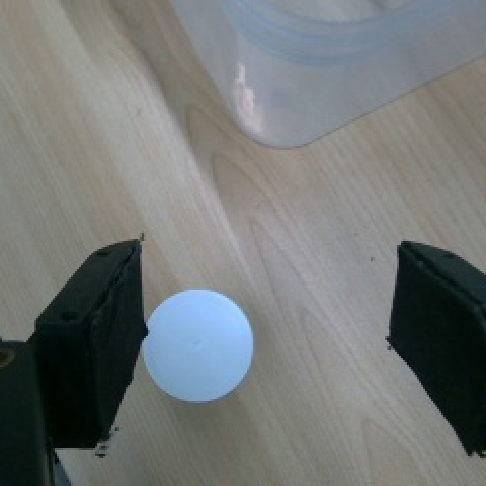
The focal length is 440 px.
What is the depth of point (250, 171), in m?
0.223
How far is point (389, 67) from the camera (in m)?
0.192
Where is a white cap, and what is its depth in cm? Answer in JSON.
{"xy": [195, 345], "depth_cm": 15.8}
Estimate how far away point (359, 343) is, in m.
0.211
